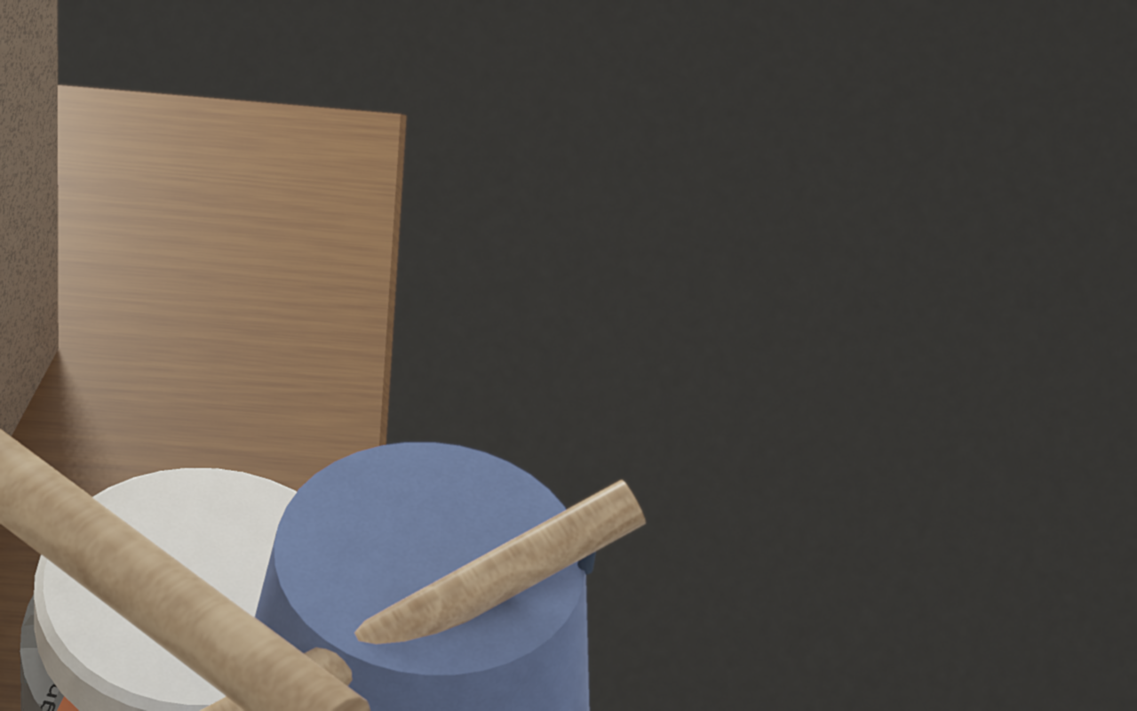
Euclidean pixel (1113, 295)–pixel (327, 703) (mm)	1801
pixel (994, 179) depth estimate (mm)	2247
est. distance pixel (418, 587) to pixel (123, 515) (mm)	167
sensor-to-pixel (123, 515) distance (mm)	736
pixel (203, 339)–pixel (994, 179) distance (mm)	1353
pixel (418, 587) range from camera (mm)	586
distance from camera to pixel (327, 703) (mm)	419
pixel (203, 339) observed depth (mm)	960
